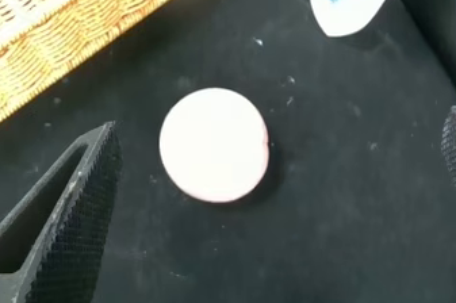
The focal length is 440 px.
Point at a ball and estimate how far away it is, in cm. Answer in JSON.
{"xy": [214, 144], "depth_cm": 25.6}
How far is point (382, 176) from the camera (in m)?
0.294
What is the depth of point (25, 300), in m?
0.070
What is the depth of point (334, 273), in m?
0.271
